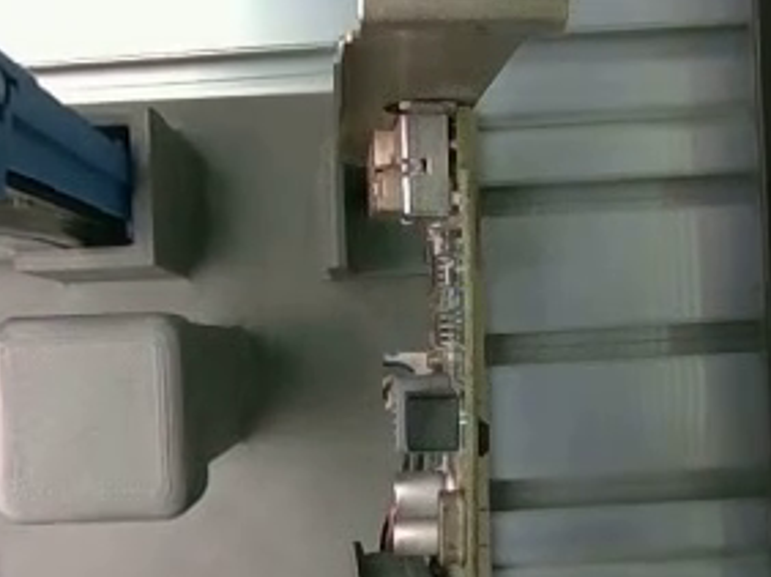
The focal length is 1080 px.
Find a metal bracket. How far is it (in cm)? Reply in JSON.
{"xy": [449, 12], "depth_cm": 12.0}
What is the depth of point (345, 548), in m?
0.290
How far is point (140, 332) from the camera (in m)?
0.148
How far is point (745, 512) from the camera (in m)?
0.290
